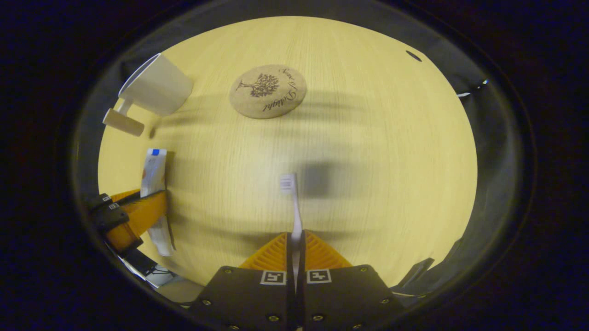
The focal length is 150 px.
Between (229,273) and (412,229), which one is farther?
(412,229)

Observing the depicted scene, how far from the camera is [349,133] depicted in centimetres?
15.3

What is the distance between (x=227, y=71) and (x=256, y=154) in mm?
177

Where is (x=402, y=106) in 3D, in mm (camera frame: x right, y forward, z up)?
(158, 145, 116)

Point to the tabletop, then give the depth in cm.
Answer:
[377, 161], 14.9 cm

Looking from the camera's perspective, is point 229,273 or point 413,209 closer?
point 229,273

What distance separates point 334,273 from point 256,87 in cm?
23.5

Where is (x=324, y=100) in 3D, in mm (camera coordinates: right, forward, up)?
(42, 157, 108)

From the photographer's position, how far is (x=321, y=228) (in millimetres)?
159

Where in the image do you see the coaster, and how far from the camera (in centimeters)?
[268, 91], 16.4 centimeters

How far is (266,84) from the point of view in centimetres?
16.4

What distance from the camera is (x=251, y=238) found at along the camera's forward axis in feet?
0.543

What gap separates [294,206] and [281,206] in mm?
14

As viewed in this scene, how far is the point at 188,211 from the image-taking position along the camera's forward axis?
0.173 metres

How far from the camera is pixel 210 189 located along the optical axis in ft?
0.555

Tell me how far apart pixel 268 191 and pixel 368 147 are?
0.410 feet

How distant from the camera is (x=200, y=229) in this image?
0.563 feet

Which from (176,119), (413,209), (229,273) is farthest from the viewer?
(176,119)

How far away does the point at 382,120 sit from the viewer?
0.149 meters

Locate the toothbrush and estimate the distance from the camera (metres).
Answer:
(297,220), 0.158 metres
